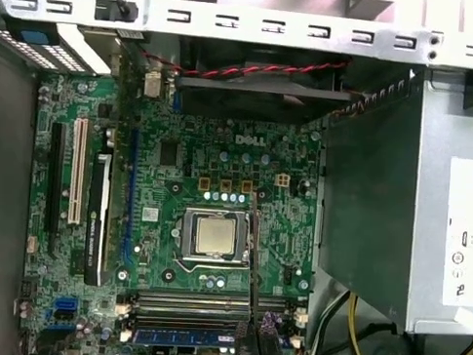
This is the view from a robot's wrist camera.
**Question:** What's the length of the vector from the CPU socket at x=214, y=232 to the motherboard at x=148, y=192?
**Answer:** 6.5cm.

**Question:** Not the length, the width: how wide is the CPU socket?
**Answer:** 5.6cm.

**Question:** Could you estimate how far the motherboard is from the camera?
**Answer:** 33.0cm.

